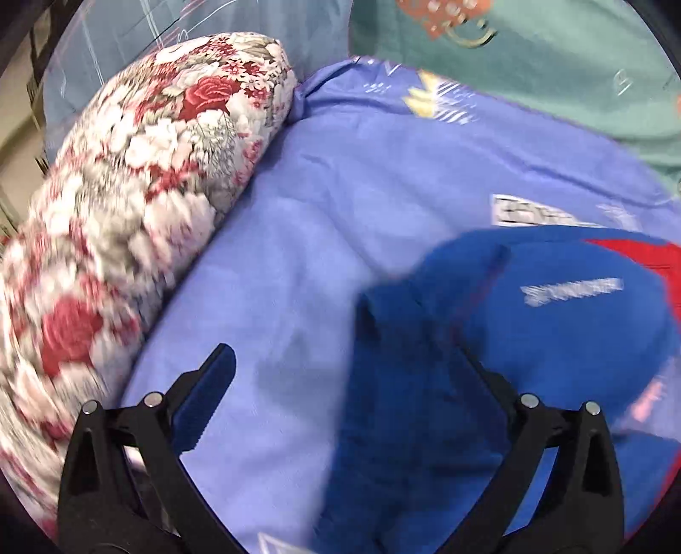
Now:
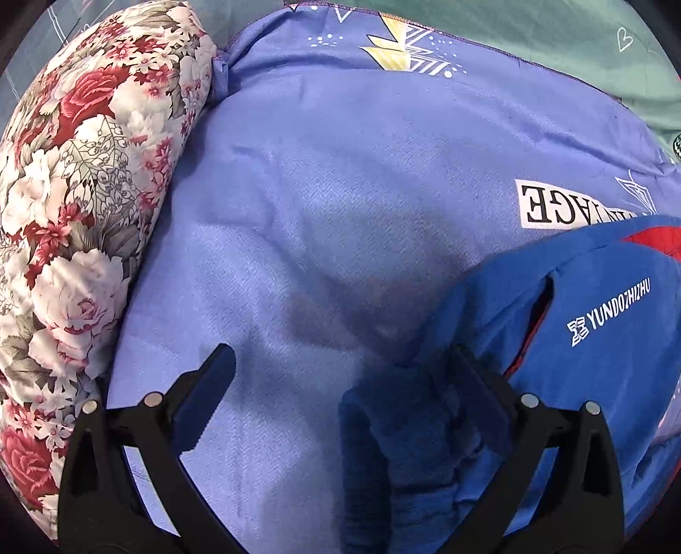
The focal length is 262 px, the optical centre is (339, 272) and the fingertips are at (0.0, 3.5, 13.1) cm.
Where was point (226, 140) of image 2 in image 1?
[298, 149]
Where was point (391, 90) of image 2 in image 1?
[417, 131]
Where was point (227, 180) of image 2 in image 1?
[297, 176]
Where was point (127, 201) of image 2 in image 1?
[228, 173]
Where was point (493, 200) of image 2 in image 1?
[476, 206]
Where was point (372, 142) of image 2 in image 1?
[399, 165]
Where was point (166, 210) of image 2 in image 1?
[248, 190]
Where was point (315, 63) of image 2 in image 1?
[367, 105]
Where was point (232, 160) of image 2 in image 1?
[302, 163]
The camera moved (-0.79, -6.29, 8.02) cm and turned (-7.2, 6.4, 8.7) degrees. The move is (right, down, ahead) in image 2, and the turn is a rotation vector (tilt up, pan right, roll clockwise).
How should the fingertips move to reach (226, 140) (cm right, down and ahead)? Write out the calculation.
Same point in image 1: (298, 149)
Lens distortion: too large to triangulate
Depth by eye ≈ 19.8 cm
Right of the camera ≈ -10.2 cm
Down from the camera ≈ -11.9 cm
Offset = (right, down, depth) − fingertips = (-10.2, -11.9, 19.8) − (0.0, 3.5, 13.1) = (-10.2, -15.4, 6.7) cm
Between the fingers? no
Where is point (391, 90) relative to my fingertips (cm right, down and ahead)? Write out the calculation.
Same point in image 1: (417, 131)
Lens distortion: too large to triangulate
Depth by eye ≈ 17.7 cm
Right of the camera ≈ 4.3 cm
Down from the camera ≈ -15.2 cm
Offset = (right, down, depth) − fingertips = (4.3, -15.2, 17.7) − (0.0, 3.5, 13.1) = (4.3, -18.7, 4.6) cm
Between the fingers? no
